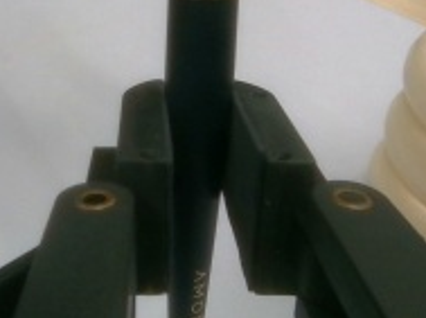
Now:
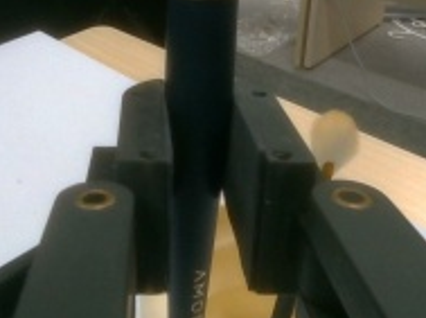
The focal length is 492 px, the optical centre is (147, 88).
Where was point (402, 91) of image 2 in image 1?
out of view
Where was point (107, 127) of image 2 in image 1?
[277, 2]
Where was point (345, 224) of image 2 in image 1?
on the gripper
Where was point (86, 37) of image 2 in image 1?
out of view
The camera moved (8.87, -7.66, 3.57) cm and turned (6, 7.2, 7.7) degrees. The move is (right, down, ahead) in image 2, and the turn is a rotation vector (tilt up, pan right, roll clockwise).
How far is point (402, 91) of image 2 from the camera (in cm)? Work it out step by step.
Match in image 1: out of view, so can't triangulate
Depth by eye ≈ 164.6 cm
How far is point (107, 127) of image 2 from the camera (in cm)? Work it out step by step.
Match in image 1: (277, 2)
Lens distortion: small
Corrected for the turn = (277, 2) rotated by (-6, -7.2, -7.7) degrees = (203, 44)
Parallax in x = 203 − 107 = 96 px
Pixels from centre = 203 − 147 = 56 px
Depth = (focal length × move right − pixels from centre × move ahead) ÷ parallax = (492 × 8.87 − 56 × 3.57) ÷ 96 = (4364.04 − 199.92) ÷ 96 = 4164.12 ÷ 96 = 43.4 cm
